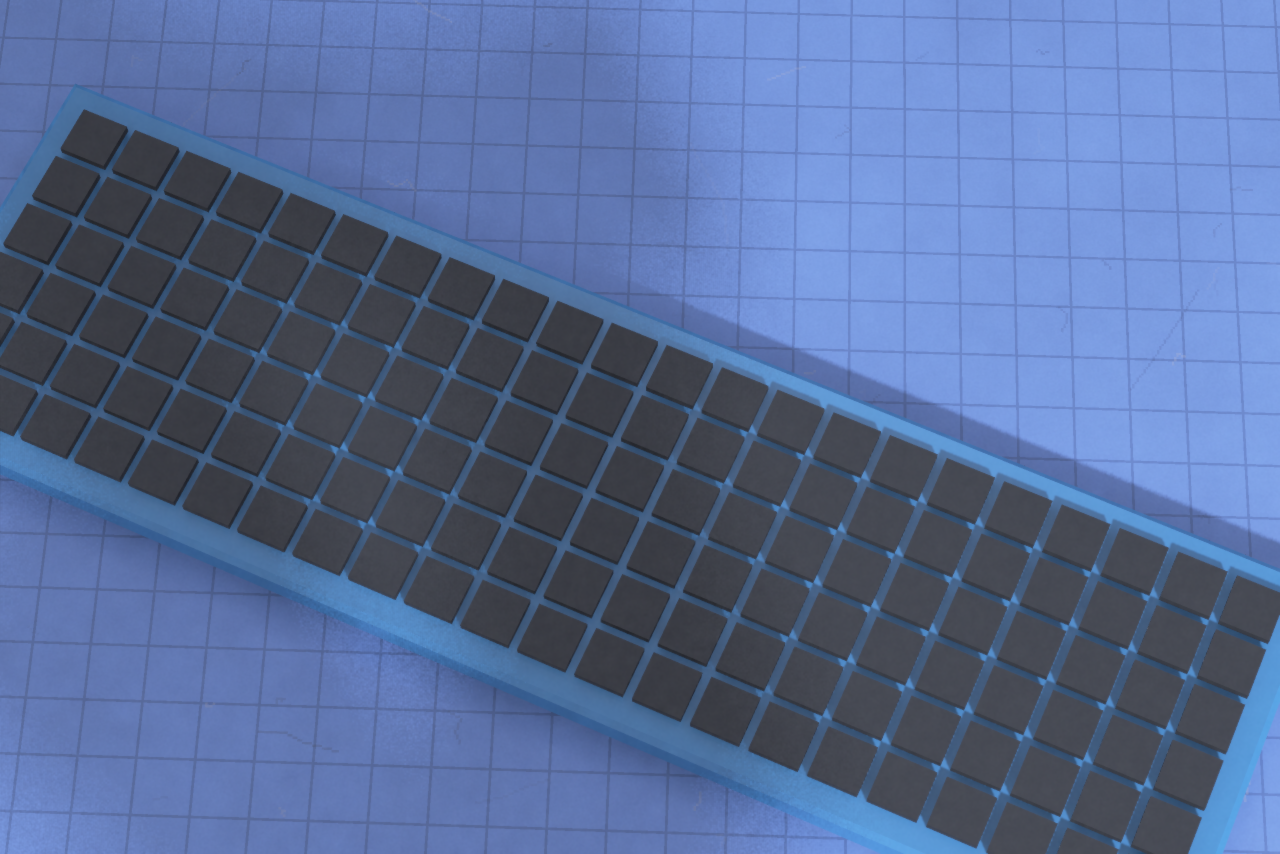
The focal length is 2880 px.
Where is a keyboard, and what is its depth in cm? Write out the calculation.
Location: (617, 511)
Edge pixels: (540, 706), (691, 332)
Size in the image = √((691 − 540)² + (706 − 332)²) = 403 px
Actual size ≈ 13.1 cm
Depth = focal length × actual size ÷ size in the image = 2880 × 13.1 ÷ 403 = 93.6 cm
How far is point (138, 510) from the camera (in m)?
0.889
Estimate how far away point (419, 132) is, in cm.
95.8
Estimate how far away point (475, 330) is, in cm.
91.3
